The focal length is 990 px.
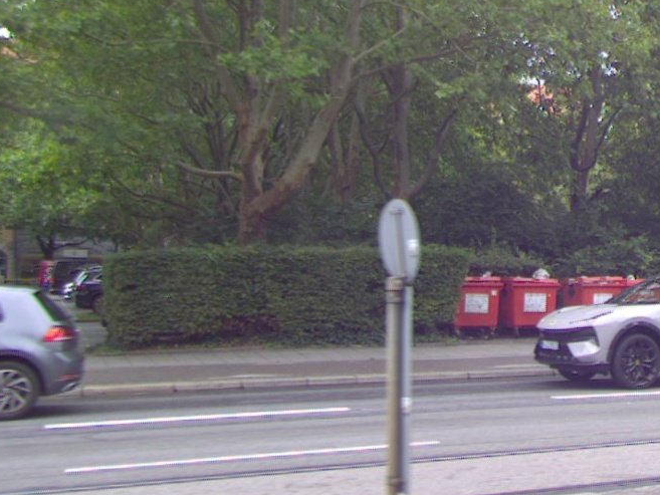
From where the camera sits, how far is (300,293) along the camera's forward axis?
1946cm

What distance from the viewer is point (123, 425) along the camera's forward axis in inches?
396

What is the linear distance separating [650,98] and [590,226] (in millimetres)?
3544

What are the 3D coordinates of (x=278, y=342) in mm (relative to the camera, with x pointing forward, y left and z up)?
(18982, 850, -1687)

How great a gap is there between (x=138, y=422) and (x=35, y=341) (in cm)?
209

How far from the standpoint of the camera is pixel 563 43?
1790cm

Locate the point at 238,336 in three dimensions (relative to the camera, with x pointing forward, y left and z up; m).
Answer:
(19.36, 1.57, -1.59)

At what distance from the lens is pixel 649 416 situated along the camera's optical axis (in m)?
9.65

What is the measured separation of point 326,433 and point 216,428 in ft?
3.39

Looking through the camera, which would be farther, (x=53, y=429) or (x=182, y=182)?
(x=182, y=182)

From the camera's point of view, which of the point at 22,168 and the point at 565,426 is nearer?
the point at 565,426

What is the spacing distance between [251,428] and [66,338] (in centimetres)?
321

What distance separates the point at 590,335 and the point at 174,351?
7373 millimetres

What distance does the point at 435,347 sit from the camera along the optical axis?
1821 centimetres

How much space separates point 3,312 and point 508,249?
16.0m

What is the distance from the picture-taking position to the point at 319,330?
1966 centimetres

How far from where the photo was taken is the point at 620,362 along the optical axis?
13.3 metres

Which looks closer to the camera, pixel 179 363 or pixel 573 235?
pixel 179 363

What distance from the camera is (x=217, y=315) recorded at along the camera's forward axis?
19.3 meters

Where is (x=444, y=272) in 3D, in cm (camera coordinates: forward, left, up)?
(2020, -233, -49)

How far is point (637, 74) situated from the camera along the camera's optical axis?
858 inches

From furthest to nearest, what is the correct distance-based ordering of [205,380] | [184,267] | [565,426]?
[184,267] > [205,380] > [565,426]

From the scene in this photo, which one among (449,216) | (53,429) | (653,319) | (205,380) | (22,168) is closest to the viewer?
(53,429)
